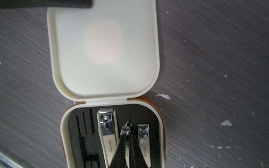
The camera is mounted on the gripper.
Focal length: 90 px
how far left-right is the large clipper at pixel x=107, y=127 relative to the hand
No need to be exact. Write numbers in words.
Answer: twenty-four millimetres to the left
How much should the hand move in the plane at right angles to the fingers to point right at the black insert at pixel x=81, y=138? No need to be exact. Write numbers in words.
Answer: fifty-four millimetres to the left and six millimetres down
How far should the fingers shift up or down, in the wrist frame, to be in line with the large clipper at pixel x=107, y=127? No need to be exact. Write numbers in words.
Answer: eleven millimetres up
